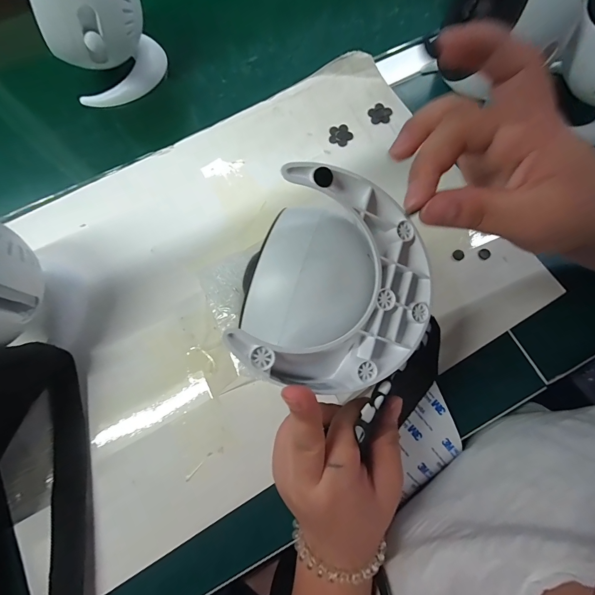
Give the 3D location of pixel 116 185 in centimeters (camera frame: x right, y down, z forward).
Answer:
(-19.0, -12.0, 36.1)

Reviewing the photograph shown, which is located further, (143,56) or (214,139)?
(143,56)

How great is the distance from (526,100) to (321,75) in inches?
12.19

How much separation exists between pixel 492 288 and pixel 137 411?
0.334m

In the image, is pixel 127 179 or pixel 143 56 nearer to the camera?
pixel 127 179

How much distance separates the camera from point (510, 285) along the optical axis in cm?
28.6

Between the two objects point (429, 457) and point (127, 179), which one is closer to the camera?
point (429, 457)

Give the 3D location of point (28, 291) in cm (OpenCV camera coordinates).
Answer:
(-20.2, -0.5, 26.4)

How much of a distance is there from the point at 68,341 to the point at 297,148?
0.289 m

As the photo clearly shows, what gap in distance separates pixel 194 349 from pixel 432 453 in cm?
22.0

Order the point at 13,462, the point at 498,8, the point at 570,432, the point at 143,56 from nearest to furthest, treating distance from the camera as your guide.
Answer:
1. the point at 570,432
2. the point at 498,8
3. the point at 13,462
4. the point at 143,56

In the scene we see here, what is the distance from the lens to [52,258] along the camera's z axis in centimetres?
34.0

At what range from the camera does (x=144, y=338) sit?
308mm

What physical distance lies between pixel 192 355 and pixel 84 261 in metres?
0.150

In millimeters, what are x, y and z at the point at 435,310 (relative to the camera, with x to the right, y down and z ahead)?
(130, 11, 295)

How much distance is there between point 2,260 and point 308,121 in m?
0.300

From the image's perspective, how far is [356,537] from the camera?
0.193 meters

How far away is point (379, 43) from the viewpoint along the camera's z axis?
398 mm

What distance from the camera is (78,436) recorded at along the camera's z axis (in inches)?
11.41

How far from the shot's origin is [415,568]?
210mm

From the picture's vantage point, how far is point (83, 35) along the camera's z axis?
32.9 cm

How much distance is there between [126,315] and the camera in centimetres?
31.8

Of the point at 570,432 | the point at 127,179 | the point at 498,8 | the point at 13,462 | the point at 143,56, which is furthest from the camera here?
the point at 143,56
